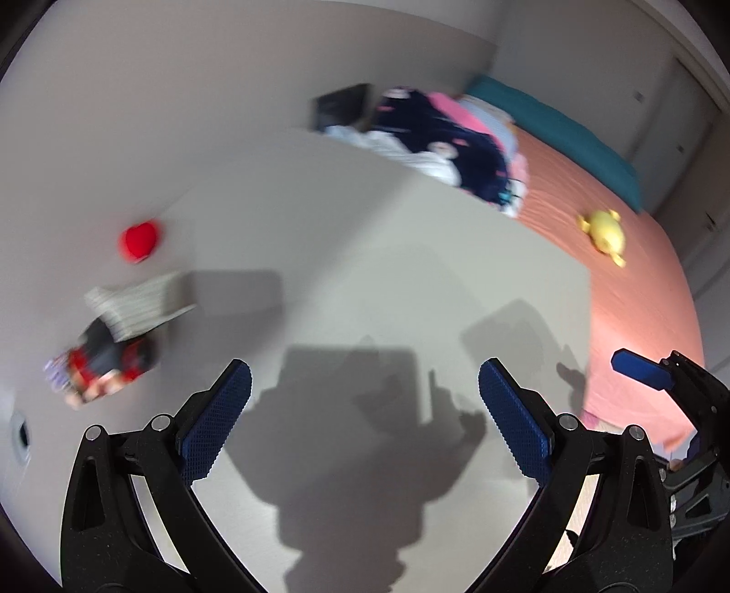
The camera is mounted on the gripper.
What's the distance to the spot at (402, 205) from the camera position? 29.5cm
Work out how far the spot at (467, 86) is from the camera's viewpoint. 118.8cm
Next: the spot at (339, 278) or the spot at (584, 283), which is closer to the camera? the spot at (339, 278)
